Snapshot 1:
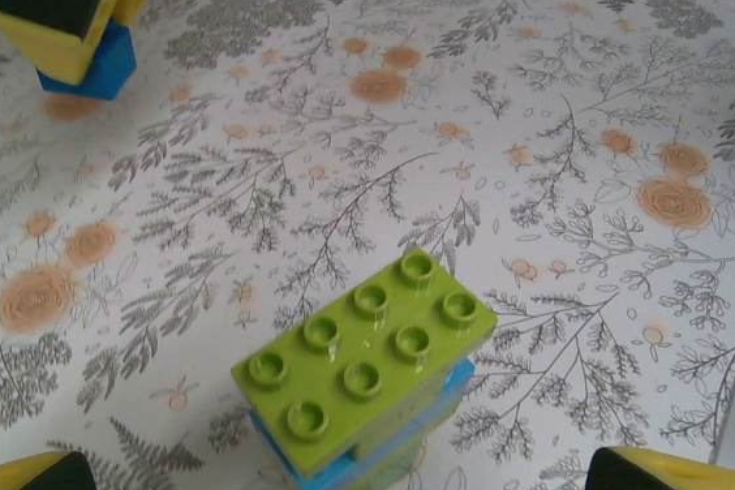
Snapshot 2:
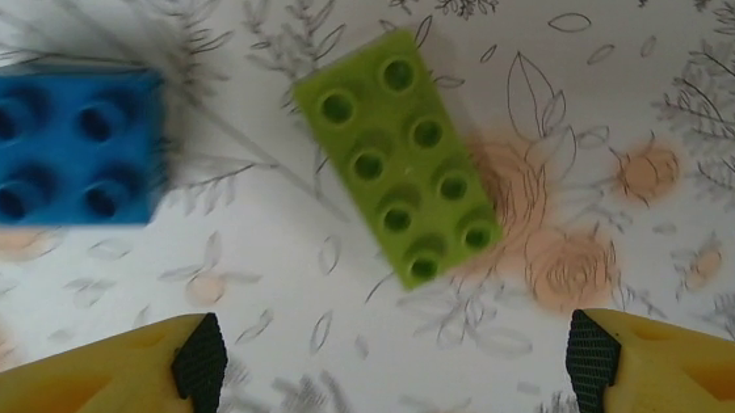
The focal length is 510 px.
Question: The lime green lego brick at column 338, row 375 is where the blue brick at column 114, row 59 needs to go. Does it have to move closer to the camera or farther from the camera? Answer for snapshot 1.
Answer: closer

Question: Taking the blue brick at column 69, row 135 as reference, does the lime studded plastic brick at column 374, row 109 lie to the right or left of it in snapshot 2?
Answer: right

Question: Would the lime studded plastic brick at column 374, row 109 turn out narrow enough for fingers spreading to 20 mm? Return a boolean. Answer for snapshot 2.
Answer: false

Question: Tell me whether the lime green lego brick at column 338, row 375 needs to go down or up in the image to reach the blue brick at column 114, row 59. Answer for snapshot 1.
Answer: up

